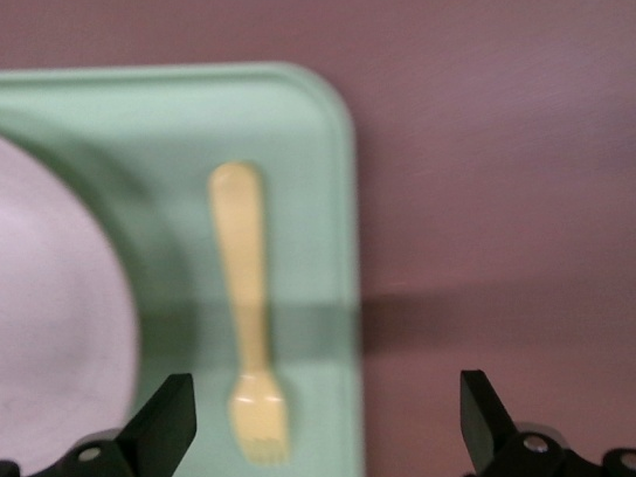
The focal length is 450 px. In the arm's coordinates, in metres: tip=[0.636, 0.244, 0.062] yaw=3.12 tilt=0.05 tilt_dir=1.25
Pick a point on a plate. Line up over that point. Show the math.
Plate: at (57, 310)
Going straight down, the gripper lands at: (336, 319)
Error right in the picture ≈ -0.135 m
Error up in the picture ≈ 0.007 m
Picture right, in the arm's axes = (cos(yaw), sin(yaw)) = (cos(3.12), sin(3.12)) = (-1.000, 0.022)
Picture up, in the arm's axes = (-sin(yaw), cos(yaw)) = (-0.022, -1.000)
Move = error right × picture right + error up × picture up = -0.135 × (-1.000, 0.022) + 0.007 × (-0.022, -1.000) = (0.135, -0.010) m
Target = tip + move = (0.636, 0.244) + (0.135, -0.010) = (0.771, 0.234) m
Length of the move = √(0.135² + (-0.010)²) = 0.135 m
Lined up before moving (within 0.02 m)? 0.135 ≥ 0.02, so no
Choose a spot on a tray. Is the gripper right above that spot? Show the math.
Tray: at (136, 137)
Going straight down, the gripper lands at: (336, 319)
Error right in the picture ≈ -0.089 m
Error up in the picture ≈ 0.088 m
Picture right, in the arm's axes = (cos(yaw), sin(yaw)) = (cos(3.12), sin(3.12)) = (-1.000, 0.022)
Picture up, in the arm's axes = (-sin(yaw), cos(yaw)) = (-0.022, -1.000)
Move = error right × picture right + error up × picture up = -0.089 × (-1.000, 0.022) + 0.088 × (-0.022, -1.000) = (0.087, -0.090) m
Target = tip + move = (0.636, 0.244) + (0.087, -0.090) = (0.723, 0.154) m
Length of the move = √(0.087² + (-0.090)²) = 0.125 m
Lined up (within 0.02 m)? 0.125 ≥ 0.02, so no
